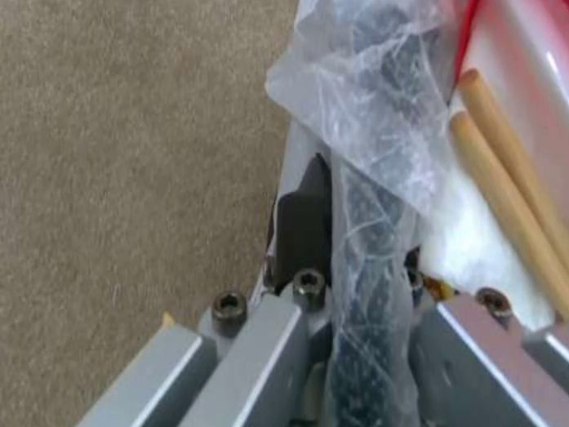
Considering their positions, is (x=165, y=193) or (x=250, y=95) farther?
(x=250, y=95)

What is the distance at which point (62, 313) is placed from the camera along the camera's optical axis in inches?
13.29

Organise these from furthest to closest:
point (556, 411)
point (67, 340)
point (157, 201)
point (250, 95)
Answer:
point (250, 95), point (157, 201), point (67, 340), point (556, 411)

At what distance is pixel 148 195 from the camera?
38.0cm

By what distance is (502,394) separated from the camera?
0.072 m

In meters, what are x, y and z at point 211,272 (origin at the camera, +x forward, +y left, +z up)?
(0.381, 0.069, -0.041)

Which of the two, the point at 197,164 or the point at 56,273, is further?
the point at 197,164

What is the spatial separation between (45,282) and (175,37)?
8.73 inches

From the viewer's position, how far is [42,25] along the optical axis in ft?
1.266

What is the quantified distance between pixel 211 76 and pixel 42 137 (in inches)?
6.53

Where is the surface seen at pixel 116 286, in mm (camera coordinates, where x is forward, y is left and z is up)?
(354, 147, -48)

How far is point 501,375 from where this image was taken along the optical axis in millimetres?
73

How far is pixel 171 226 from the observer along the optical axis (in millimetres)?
379

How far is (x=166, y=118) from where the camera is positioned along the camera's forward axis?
15.79 inches

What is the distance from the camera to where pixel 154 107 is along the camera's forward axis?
40.0 cm

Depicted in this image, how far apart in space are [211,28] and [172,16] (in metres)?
0.042

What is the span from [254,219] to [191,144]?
85 millimetres

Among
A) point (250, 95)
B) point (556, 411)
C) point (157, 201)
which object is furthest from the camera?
point (250, 95)

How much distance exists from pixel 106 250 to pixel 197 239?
0.080 meters

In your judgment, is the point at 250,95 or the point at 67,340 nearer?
the point at 67,340

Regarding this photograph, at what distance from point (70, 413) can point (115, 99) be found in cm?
21.5

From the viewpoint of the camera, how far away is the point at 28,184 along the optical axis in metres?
0.351

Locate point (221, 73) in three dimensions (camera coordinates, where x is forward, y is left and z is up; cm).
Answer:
(43.1, 6.8, 11.4)
